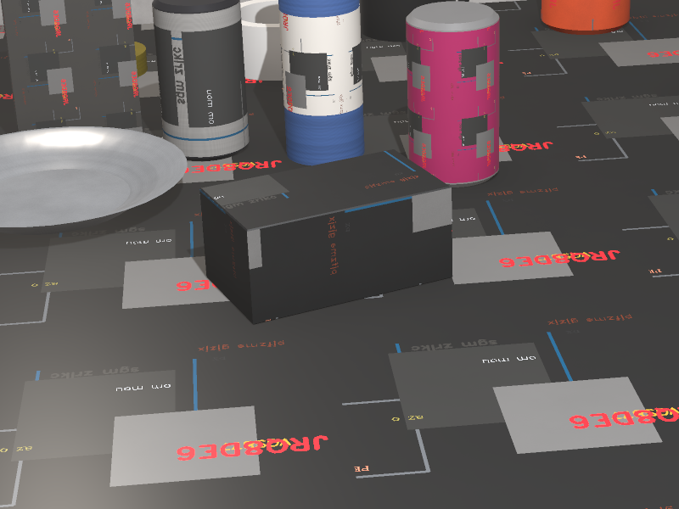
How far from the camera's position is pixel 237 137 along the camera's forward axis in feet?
4.124

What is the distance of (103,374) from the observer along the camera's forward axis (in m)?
0.944

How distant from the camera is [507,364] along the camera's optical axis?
3.073 feet

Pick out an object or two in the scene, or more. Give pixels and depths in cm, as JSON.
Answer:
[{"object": "can", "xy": [453, 91], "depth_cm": 115.4}]

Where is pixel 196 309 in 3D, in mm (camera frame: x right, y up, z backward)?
(-89, -34, -1019)

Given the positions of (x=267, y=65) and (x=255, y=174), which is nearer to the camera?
(x=255, y=174)

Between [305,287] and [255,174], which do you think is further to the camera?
[255,174]

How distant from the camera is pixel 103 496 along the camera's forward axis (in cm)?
82.4

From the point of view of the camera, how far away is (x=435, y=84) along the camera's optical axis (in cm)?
115.5

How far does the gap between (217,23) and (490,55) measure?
0.677ft

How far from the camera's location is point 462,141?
1.169m

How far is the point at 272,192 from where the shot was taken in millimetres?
1022

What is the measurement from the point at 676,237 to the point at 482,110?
0.169 meters

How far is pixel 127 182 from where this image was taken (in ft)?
3.967

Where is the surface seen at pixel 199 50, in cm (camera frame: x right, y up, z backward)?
(-10.3, 15.1, -121.6)

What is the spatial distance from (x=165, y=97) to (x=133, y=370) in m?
0.351

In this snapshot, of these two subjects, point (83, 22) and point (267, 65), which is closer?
point (83, 22)

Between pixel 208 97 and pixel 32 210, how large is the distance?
0.529 ft
